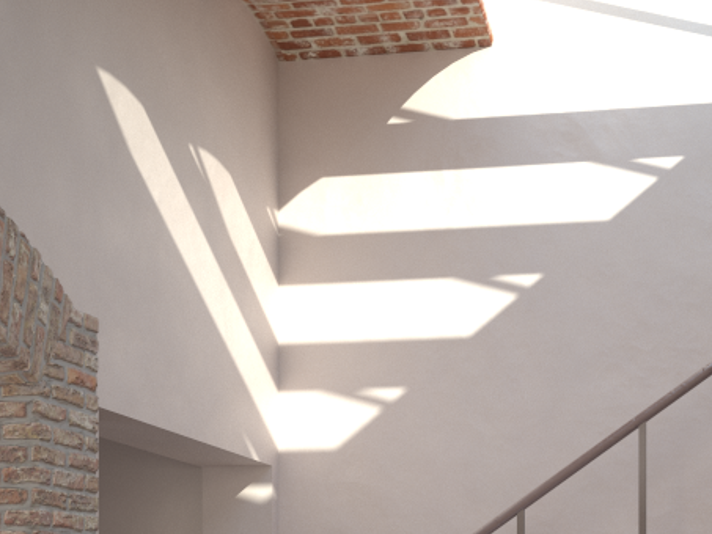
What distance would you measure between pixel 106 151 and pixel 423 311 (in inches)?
78.5

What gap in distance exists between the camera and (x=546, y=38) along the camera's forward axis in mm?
7724

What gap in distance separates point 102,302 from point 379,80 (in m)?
2.48

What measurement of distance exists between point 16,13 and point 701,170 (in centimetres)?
331

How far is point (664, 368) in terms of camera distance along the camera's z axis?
7.10m

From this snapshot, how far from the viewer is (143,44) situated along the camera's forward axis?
6.65 meters

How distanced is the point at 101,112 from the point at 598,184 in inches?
99.3

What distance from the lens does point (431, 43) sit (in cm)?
786

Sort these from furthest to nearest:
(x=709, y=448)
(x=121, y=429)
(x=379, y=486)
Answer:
(x=379, y=486)
(x=709, y=448)
(x=121, y=429)

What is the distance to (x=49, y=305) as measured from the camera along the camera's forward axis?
18.5 ft

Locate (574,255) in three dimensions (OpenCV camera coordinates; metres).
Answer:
(1.10, -0.07, 7.39)

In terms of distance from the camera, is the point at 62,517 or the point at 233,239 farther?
the point at 233,239

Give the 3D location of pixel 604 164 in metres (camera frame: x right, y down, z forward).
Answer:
(1.25, -0.52, 7.46)

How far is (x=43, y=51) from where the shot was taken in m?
5.84

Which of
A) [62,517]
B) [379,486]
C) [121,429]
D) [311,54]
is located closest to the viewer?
[62,517]

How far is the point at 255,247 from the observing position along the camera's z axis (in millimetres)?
7601

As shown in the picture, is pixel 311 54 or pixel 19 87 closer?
pixel 19 87

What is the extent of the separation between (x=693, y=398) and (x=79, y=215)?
3.00 meters

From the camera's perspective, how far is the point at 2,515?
213 inches

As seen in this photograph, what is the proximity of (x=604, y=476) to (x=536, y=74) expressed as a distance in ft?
6.81

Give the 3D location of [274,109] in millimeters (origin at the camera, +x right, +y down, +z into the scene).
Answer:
(-399, -775, 8031)

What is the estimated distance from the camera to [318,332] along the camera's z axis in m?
7.72
